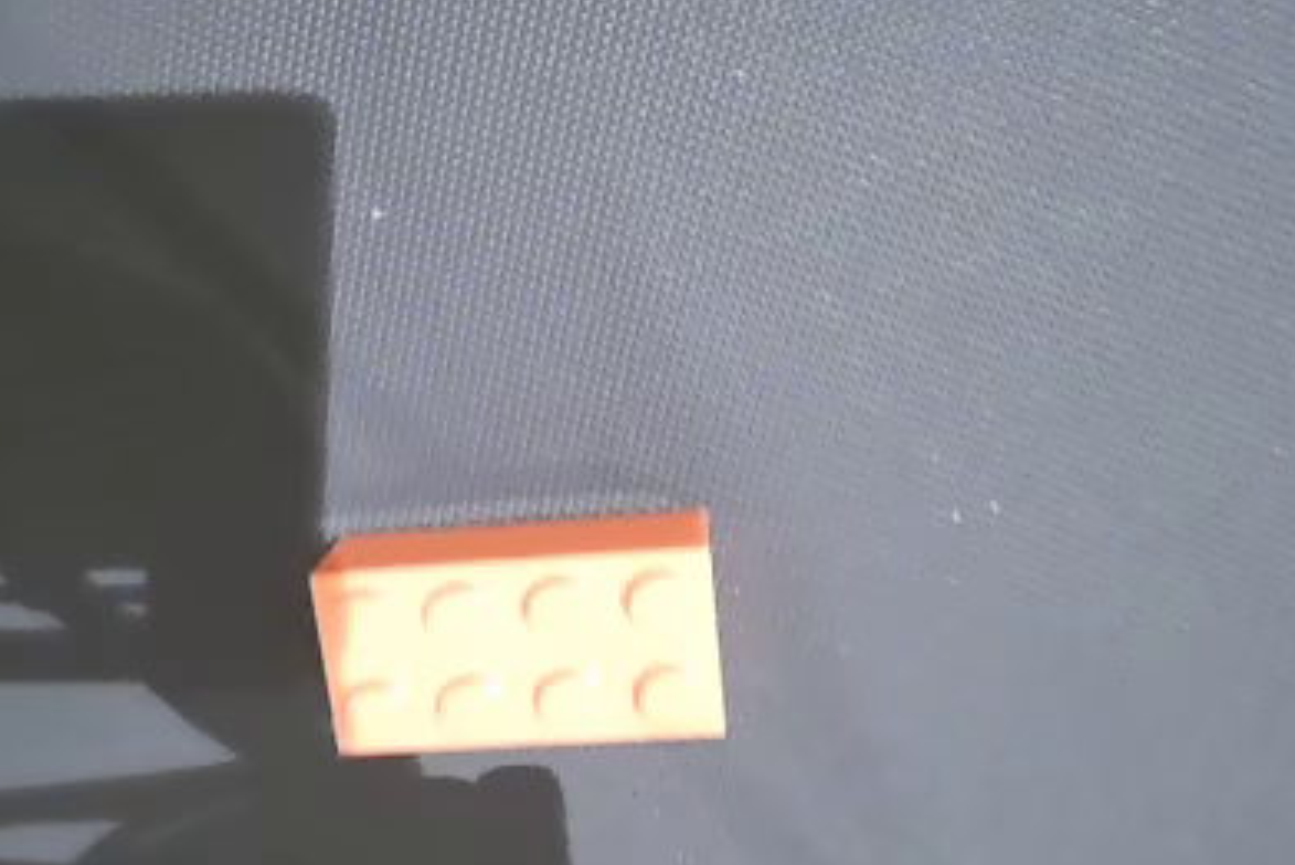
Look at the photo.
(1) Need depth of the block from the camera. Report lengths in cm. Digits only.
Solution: 8.5
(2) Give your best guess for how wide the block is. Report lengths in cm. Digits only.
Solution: 1.7
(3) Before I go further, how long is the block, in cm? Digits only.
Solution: 2.9
